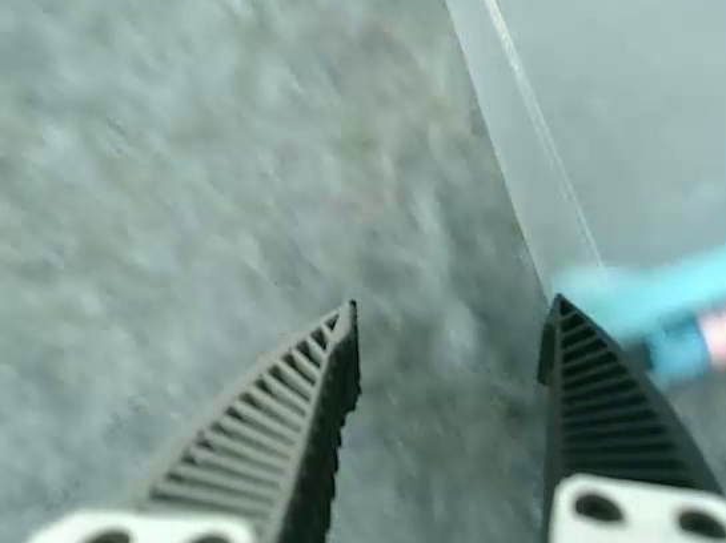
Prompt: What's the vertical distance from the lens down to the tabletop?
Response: 14.7 cm

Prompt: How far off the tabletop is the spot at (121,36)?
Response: 0.0 cm

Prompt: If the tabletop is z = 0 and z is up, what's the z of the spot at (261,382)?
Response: 4.3 cm

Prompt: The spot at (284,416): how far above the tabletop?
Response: 4.9 cm

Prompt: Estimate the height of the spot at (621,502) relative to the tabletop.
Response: 6.8 cm

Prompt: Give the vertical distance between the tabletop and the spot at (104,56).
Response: 0.0 cm

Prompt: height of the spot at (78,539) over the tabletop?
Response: 7.2 cm

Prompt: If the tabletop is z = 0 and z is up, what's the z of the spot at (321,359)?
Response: 3.7 cm

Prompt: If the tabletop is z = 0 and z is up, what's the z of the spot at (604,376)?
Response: 4.1 cm

